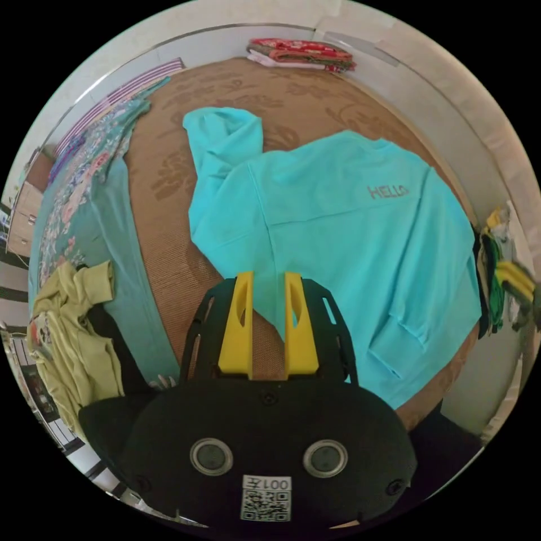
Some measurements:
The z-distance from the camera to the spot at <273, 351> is 7.8 inches.
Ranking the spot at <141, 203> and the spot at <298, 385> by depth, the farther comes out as the spot at <141, 203>.
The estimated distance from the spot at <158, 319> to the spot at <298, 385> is 8.9 inches.
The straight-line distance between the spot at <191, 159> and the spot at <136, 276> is 9.3 inches.
